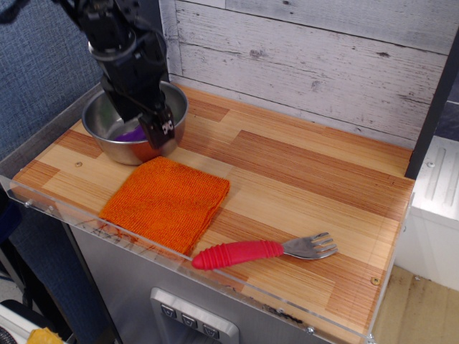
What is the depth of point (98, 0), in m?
0.33
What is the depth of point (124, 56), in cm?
35.2
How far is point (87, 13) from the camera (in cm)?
32.6
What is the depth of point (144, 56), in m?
0.37
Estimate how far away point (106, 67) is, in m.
0.38
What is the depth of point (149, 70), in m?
0.39
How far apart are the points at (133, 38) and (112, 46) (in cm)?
1.9
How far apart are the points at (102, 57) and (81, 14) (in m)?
0.04
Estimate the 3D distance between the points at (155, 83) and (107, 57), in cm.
5.4
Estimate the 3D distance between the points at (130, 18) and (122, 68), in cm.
4.3
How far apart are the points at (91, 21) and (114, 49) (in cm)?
2.9
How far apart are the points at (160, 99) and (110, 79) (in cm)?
5.4
